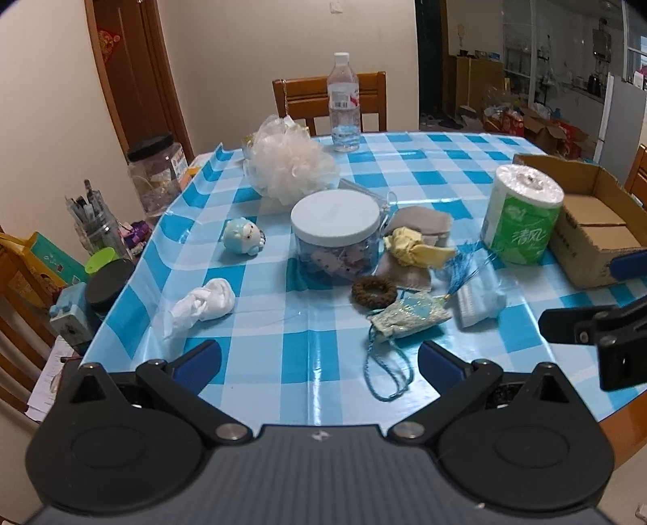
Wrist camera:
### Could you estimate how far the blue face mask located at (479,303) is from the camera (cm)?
About 27.1 cm

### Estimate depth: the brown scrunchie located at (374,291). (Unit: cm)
About 32.4 cm

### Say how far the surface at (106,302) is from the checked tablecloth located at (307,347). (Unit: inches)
About 8.4 in

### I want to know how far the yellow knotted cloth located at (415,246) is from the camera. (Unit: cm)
About 31.6 cm

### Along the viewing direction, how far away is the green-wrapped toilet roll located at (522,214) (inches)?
About 11.4 in

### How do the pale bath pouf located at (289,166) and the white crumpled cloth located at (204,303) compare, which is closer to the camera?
The white crumpled cloth

